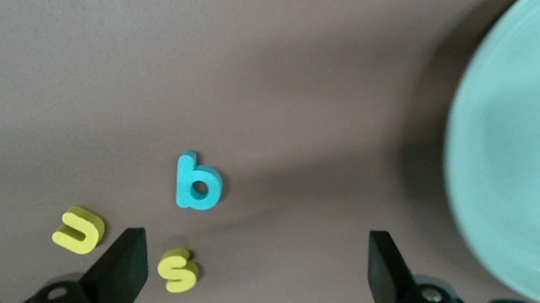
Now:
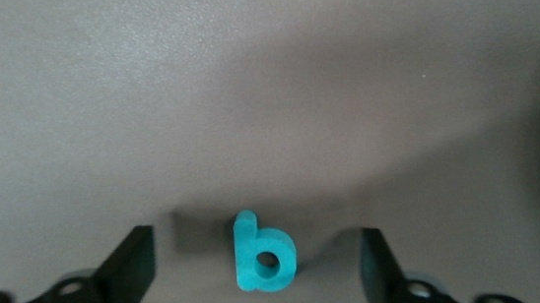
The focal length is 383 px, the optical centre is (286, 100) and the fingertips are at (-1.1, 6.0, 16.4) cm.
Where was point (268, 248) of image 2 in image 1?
[202, 179]
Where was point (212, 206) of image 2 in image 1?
[165, 143]
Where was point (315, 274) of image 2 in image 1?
[233, 201]
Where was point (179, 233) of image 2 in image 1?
[137, 159]
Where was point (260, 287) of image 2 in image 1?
[192, 206]
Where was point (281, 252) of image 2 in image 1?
[211, 182]
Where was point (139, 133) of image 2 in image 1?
[115, 83]
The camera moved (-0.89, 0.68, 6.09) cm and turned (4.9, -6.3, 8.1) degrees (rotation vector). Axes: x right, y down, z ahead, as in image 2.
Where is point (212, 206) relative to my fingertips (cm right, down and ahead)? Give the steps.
Same point in image 1: (165, 143)
Lens distortion: small
Without the rotation = (165, 143) rotated by (-4.9, 6.3, -8.1) degrees = (218, 188)
Disparity in y = 188 − 206 = -18 px
Pixels from centre = 188 − 100 = 88 px
Depth = (focal length × move down − pixels from centre × move ahead) ÷ disparity = (383 × 0.68 − 88 × 6.09) ÷ (-18) = (260.44 − 535.92) ÷ (-18) = -275.48 ÷ (-18) = 15.3 cm
Right of the camera = (x − centre x) × depth ÷ focal length = (212 − 286) × 15.3 ÷ 383 = -3.0 cm
Down from the camera = (y − centre y) × depth ÷ focal length = (206 − 100) × 15.3 ÷ 383 = 4.2 cm
From the fingertips = (right, down, depth) − fingertips = (-3.0, 4.2, 15.3) − (-1.1, 6.0, 16.4) = (-1.9, -1.8, -1.1) cm
Between the fingers? no
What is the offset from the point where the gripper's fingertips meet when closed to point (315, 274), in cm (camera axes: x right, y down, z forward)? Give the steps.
Same point in image 1: (233, 201)
Lens distortion: small, but the point shifts too little to triangulate reliably
Depth by eye ≈ 16.0 cm
Right of the camera = (x − centre x) × depth ÷ focal length = (315 − 286) × 16.0 ÷ 383 = 1.2 cm
Down from the camera = (y − centre y) × depth ÷ focal length = (274 − 100) × 16.0 ÷ 383 = 7.3 cm
From the fingertips = (right, down, depth) − fingertips = (1.2, 7.3, 16.0) − (-1.1, 6.0, 16.4) = (2.3, 1.3, -0.4) cm
Between the fingers? maybe
